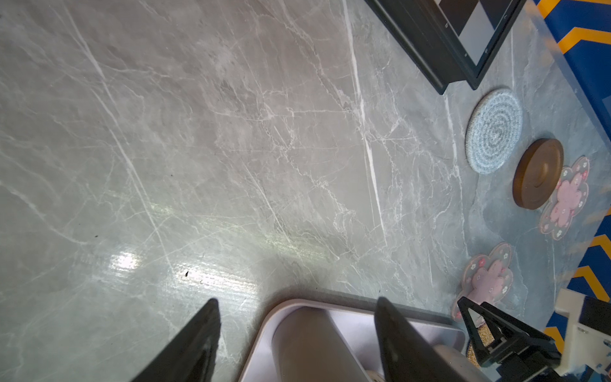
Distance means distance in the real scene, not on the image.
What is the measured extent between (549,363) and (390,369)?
31.4 cm

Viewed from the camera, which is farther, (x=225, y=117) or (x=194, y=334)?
(x=225, y=117)

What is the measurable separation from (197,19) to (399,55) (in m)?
0.189

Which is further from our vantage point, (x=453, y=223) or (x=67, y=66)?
(x=453, y=223)

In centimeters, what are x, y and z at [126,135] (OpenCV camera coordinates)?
(-13.1, -3.8, 15.4)

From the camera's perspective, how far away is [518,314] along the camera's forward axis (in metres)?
0.473

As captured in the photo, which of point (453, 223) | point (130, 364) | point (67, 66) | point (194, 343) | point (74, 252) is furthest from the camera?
point (453, 223)

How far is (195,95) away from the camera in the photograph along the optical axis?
16.5cm

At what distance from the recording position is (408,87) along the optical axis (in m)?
0.237

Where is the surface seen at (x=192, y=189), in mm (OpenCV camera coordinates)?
(-95, -1, 179)

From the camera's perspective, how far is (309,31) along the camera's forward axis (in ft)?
0.609

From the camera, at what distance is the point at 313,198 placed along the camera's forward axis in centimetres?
22.4

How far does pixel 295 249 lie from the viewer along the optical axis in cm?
23.0

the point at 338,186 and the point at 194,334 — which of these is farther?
the point at 338,186

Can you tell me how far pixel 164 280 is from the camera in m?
0.188

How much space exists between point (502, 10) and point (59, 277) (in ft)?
1.450

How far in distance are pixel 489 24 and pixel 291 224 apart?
0.263m

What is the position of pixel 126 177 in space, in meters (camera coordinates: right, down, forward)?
(-0.137, -0.010, 0.160)

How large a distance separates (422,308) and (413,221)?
146 mm

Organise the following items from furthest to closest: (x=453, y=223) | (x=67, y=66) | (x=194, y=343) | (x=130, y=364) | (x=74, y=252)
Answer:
(x=453, y=223) → (x=130, y=364) → (x=74, y=252) → (x=67, y=66) → (x=194, y=343)

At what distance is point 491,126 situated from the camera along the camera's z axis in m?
0.294

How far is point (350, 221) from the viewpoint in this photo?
24.9 cm

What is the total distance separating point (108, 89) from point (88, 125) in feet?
0.090
